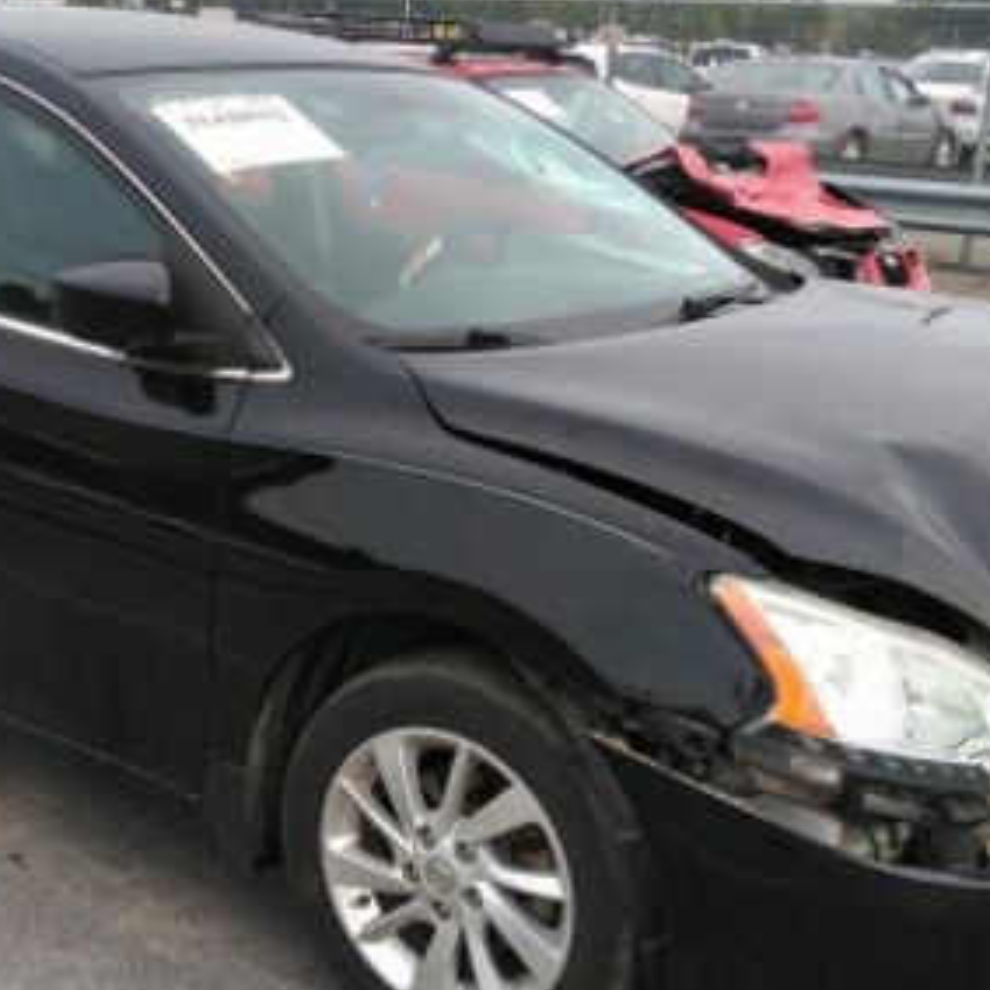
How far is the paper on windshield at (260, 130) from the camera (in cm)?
328.3
